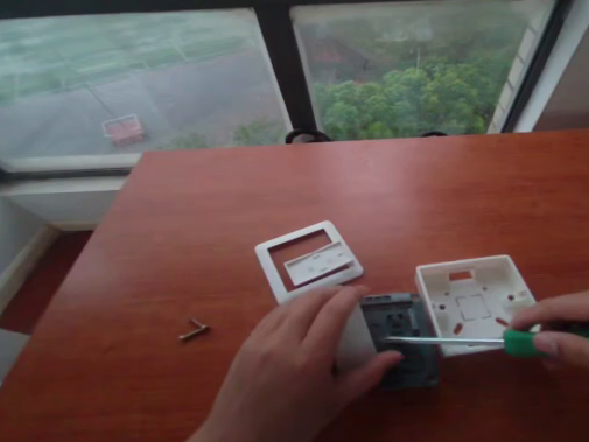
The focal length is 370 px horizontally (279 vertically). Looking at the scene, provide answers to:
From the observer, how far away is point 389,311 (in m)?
0.332

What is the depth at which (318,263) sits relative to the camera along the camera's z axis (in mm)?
391

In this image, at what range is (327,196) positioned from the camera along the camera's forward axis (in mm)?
442

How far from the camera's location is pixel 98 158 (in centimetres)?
114.5

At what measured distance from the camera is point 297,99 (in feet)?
2.494

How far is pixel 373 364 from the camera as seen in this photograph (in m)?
0.294

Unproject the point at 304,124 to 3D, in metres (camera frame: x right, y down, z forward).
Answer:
(0.021, -0.299, 0.840)

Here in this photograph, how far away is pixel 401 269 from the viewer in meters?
0.371

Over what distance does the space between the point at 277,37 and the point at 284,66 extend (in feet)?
0.269

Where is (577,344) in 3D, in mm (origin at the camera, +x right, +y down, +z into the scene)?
(170, 98, 225)

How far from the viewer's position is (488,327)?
32.8 centimetres

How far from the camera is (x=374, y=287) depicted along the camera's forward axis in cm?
36.9

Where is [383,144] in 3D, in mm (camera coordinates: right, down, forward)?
(124, -139, 492)
